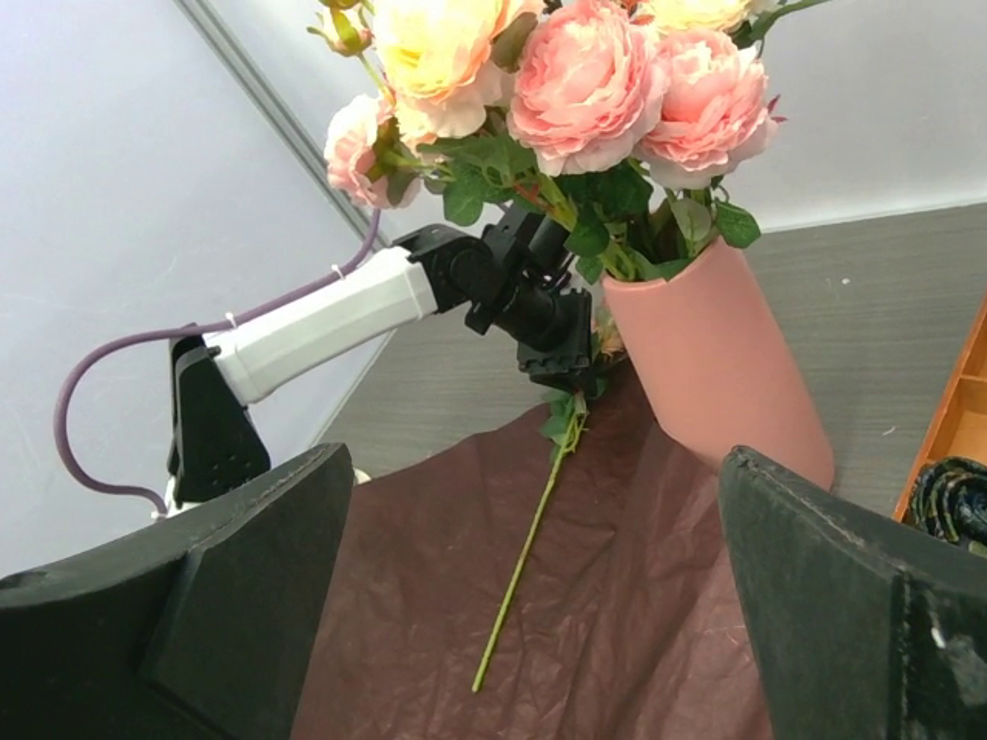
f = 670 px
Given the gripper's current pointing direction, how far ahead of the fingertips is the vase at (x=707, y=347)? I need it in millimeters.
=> 207 millimeters.
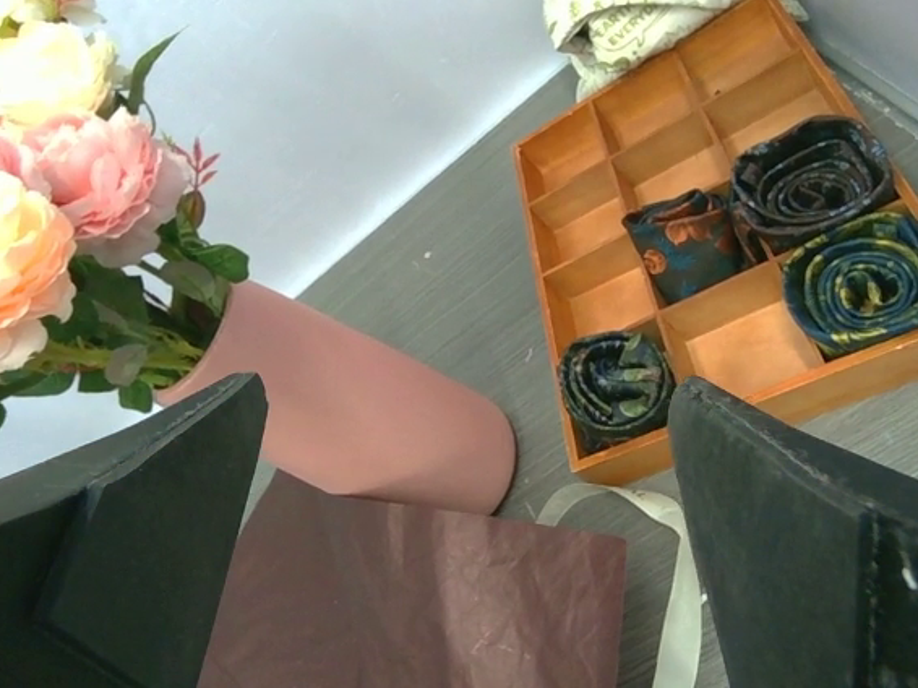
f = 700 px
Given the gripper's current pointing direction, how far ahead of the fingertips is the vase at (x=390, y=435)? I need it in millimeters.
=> 152 millimeters.
